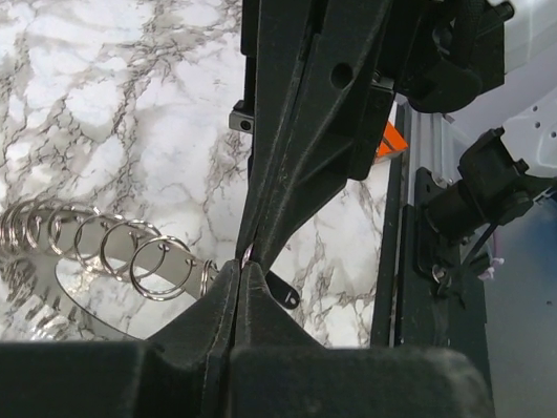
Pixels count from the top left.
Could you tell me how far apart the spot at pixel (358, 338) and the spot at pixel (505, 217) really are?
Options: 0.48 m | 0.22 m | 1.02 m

0.22 m

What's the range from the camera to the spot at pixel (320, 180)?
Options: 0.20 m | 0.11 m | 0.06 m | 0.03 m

0.20 m

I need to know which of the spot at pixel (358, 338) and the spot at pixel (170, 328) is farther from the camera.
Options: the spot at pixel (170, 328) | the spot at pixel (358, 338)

the spot at pixel (358, 338)

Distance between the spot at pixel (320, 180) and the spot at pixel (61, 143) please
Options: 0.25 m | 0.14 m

0.25 m

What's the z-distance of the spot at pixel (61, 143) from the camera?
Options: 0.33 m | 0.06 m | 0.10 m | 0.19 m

0.33 m

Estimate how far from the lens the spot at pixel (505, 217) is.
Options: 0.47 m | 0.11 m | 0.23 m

0.47 m

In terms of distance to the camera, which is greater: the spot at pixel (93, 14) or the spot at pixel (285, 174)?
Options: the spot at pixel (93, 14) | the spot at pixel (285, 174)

the spot at pixel (93, 14)

